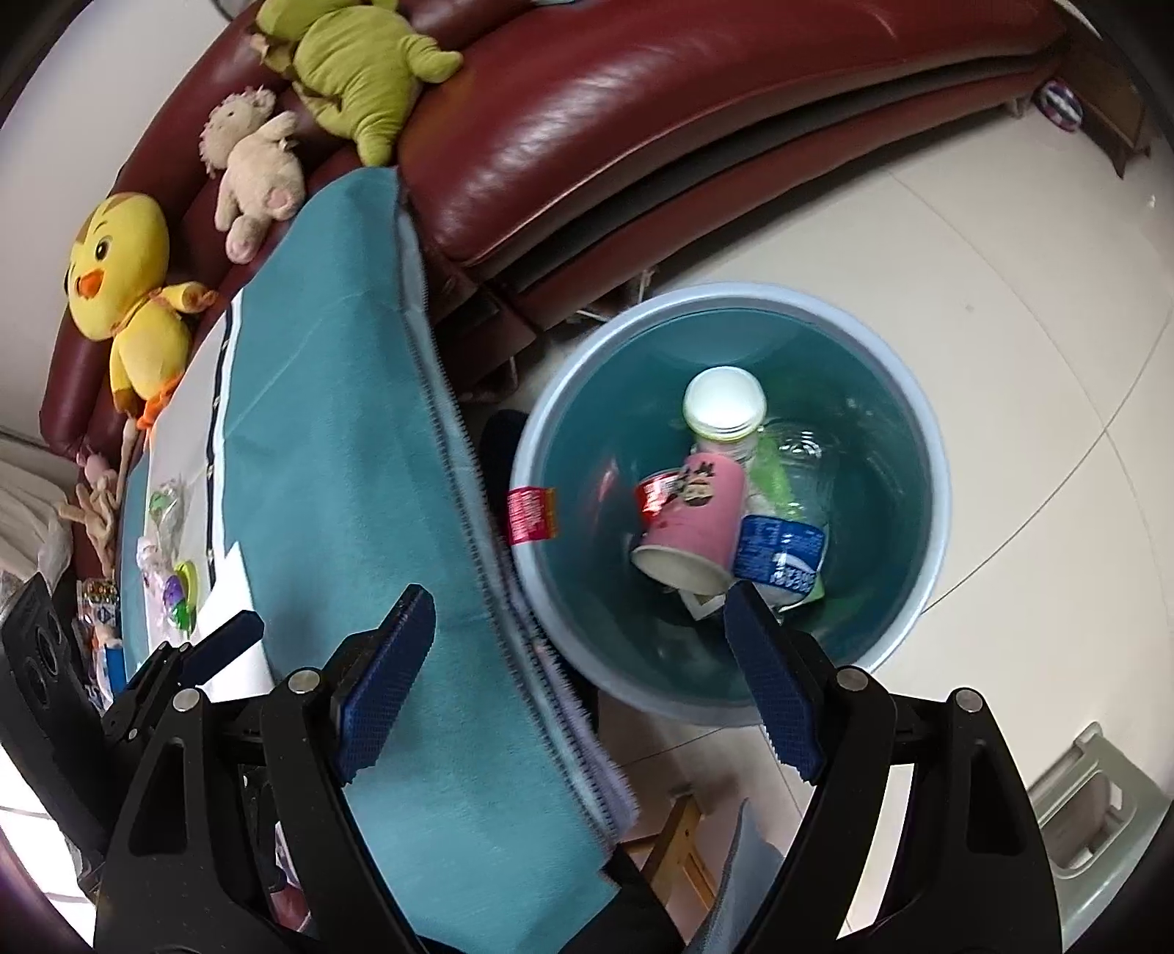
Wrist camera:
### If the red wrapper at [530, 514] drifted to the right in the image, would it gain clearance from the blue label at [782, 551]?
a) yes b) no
b

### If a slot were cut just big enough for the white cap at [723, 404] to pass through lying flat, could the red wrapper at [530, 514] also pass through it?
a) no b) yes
b

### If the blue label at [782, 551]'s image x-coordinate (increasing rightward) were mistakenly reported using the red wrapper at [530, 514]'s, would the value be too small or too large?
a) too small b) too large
a

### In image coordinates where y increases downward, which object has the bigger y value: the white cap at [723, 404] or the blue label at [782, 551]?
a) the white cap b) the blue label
b

